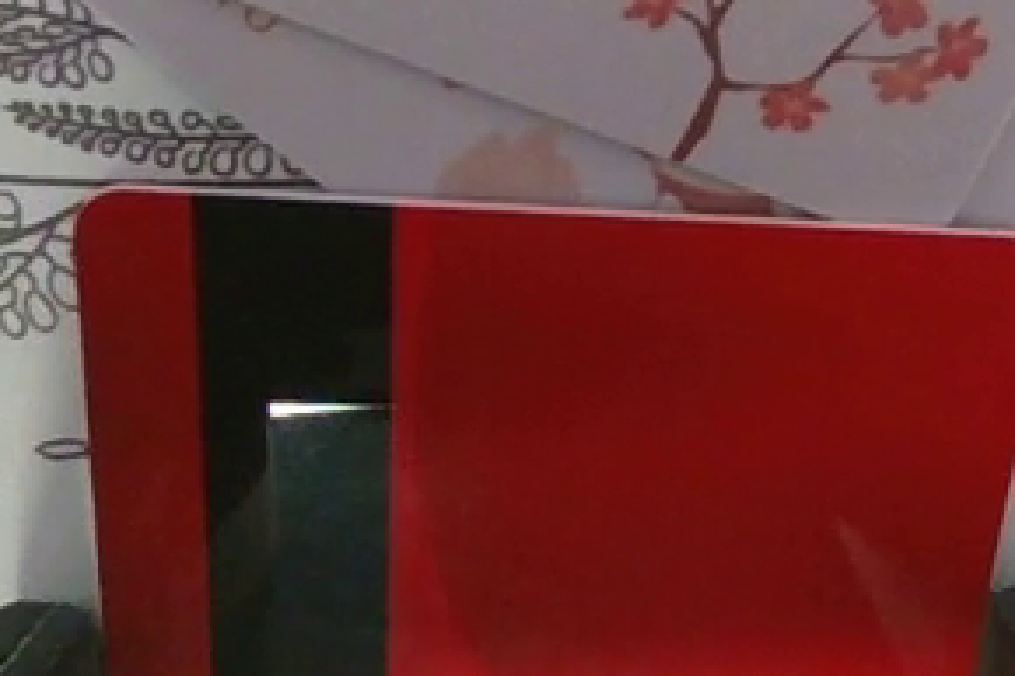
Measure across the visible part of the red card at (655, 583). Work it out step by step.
True span: about 5.4 cm
Edge pixels: (103, 583), (988, 583)
Span in pixels = 988 - 103 = 885 px
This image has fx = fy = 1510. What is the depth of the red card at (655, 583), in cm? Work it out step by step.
Distance from the camera = focal length * true span / span in pixels = 1510 * 5.4 / 885 = 9.2 cm
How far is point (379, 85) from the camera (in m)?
0.081
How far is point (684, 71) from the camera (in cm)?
8.0
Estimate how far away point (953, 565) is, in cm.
9.1
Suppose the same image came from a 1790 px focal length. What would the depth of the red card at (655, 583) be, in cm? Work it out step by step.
Distance from the camera = focal length * true span / span in pixels = 1790 * 5.4 / 885 = 10.9 cm
